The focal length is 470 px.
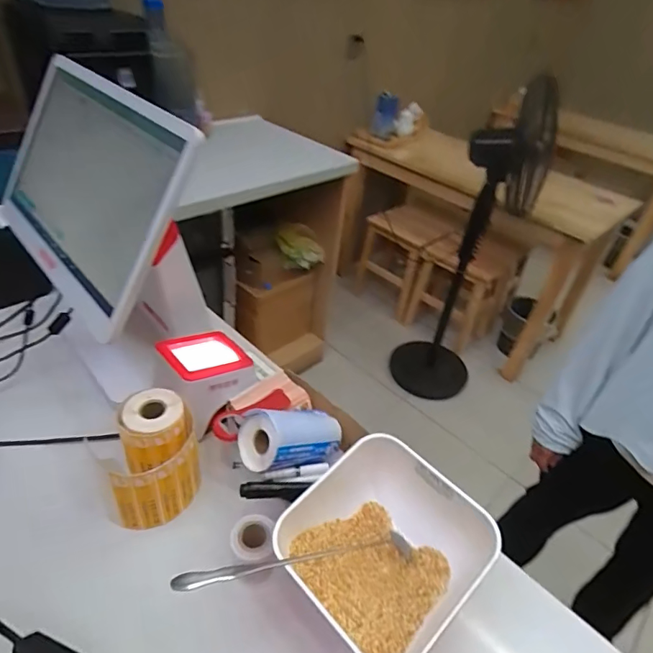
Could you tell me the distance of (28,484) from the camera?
0.568m

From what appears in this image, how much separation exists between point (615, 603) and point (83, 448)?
4.015ft

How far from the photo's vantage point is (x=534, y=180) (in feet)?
4.966

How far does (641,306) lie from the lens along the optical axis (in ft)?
2.474

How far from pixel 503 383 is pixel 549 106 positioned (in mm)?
1168

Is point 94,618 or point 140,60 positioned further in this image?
point 140,60

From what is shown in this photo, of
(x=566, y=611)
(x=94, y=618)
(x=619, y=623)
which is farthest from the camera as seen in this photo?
(x=619, y=623)

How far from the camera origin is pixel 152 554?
0.484 metres

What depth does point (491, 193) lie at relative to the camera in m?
1.545

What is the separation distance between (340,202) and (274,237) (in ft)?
0.862

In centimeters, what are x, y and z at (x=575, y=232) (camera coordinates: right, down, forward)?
(84.2, -31.7, 158.2)

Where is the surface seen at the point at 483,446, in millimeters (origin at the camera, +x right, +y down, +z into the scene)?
(697, 531, 2075)

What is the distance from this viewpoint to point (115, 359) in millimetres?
684

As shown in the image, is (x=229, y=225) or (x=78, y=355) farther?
(x=229, y=225)

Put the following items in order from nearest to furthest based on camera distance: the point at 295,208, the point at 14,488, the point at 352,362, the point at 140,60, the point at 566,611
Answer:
1. the point at 566,611
2. the point at 14,488
3. the point at 140,60
4. the point at 295,208
5. the point at 352,362

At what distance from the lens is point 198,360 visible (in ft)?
2.037

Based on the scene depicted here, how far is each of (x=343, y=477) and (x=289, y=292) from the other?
1.404 meters

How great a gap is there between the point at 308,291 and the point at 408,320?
72.9cm

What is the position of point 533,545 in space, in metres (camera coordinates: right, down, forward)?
(0.548, 0.581, 1.241)

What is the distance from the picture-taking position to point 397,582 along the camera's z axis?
1.575ft

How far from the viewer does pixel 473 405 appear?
2.117 metres

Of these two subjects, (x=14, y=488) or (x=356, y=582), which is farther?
(x=14, y=488)

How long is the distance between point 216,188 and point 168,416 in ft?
2.617
